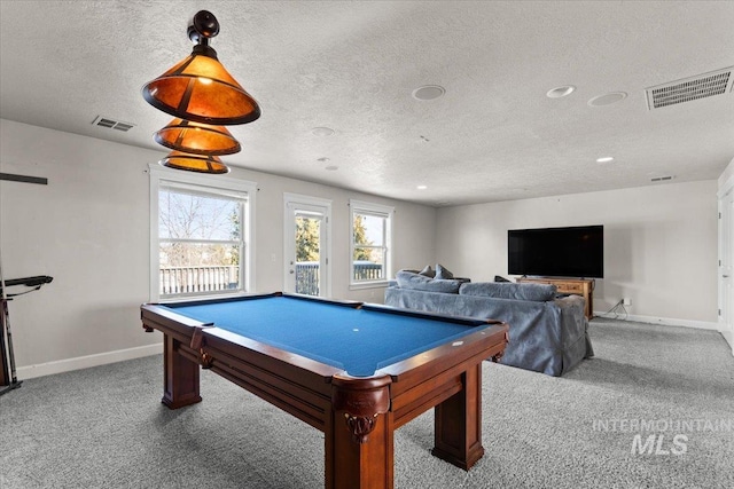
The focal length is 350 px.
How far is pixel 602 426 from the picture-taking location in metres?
2.40

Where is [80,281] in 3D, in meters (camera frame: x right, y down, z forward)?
(-2.97, 0.38, 3.65)

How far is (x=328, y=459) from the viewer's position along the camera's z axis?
4.41ft

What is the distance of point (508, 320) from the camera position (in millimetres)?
3652

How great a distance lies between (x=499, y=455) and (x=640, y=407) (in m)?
1.45

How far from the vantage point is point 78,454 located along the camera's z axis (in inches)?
82.1

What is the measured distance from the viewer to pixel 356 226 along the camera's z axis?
691 cm

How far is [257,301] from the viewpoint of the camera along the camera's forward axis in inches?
128

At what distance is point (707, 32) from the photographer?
189 cm

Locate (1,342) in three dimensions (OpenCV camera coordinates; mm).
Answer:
(-3183, 859, 3062)

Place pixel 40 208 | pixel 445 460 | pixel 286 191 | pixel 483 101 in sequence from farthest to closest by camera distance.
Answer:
1. pixel 286 191
2. pixel 40 208
3. pixel 483 101
4. pixel 445 460

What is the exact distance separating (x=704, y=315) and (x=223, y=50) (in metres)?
7.48

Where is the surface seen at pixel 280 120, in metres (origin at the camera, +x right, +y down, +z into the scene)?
(-0.79, -1.13, 3.21)

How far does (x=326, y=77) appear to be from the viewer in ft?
7.97

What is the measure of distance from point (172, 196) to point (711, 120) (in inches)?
223

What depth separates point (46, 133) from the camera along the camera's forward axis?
3469 millimetres

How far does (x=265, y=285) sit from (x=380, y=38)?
4.02 meters

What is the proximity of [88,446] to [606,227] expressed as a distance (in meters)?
7.62

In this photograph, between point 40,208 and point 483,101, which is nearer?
point 483,101

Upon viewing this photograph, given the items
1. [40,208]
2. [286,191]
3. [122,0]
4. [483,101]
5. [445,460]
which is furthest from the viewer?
[286,191]

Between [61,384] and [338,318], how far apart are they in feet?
9.16

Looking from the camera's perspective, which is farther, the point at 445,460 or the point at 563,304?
the point at 563,304

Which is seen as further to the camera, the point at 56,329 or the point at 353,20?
the point at 56,329
